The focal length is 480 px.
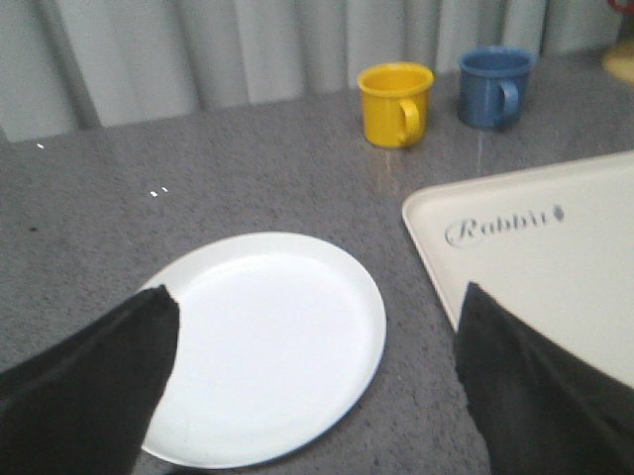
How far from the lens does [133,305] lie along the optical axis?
0.312ft

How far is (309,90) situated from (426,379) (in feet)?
1.51

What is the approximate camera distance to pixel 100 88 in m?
0.61

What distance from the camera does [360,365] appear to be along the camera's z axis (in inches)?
12.18

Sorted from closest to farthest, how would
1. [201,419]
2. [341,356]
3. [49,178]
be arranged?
[201,419]
[341,356]
[49,178]

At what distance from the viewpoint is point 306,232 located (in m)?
0.43

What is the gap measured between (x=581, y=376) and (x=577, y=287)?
0.30 meters

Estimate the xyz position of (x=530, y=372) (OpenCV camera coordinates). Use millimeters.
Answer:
(36, 26, 82)

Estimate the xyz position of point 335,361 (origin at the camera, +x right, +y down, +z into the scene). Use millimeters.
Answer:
(11, 96, 319)

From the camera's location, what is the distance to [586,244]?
368 mm

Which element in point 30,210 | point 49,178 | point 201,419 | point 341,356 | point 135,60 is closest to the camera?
point 201,419

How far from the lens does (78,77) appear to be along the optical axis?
627mm

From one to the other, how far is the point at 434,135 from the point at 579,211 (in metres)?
0.18

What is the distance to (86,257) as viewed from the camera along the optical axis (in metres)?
0.43

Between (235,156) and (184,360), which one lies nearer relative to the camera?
(184,360)

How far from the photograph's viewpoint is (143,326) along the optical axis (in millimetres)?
96

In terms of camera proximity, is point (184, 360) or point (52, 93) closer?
point (184, 360)

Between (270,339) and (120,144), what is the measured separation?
14.64 inches

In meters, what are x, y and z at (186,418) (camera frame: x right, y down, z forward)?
(-0.080, 0.124, 0.300)

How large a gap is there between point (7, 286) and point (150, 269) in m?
0.12

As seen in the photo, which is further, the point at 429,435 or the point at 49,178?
the point at 49,178

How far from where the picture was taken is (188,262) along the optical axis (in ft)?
1.27

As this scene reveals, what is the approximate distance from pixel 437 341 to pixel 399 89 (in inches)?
12.11
